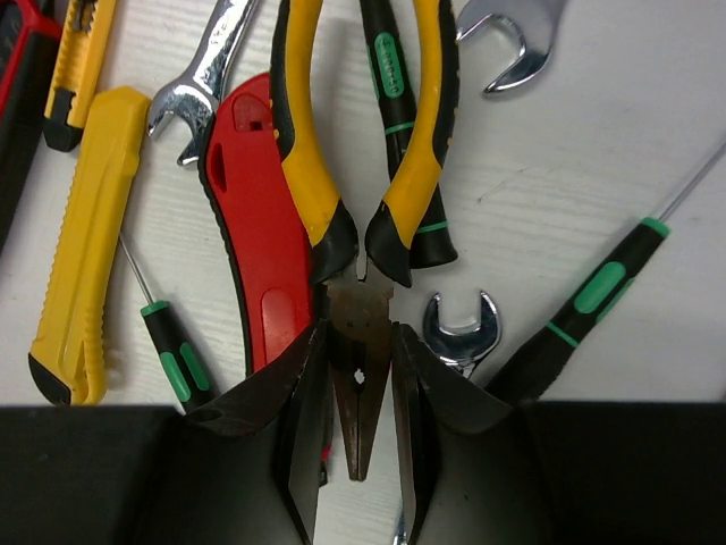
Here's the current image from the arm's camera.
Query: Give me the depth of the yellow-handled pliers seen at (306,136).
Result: Approx. 12.7 cm
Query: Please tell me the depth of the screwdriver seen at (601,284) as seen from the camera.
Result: Approx. 15.3 cm
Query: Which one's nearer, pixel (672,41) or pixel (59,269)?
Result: Pixel (672,41)
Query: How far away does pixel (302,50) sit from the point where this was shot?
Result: Approx. 12.6 cm
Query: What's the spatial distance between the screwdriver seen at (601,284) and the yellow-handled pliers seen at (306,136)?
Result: Approx. 11.0 cm
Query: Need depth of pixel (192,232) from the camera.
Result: Approx. 17.5 cm
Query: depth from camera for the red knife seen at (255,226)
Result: Approx. 15.2 cm
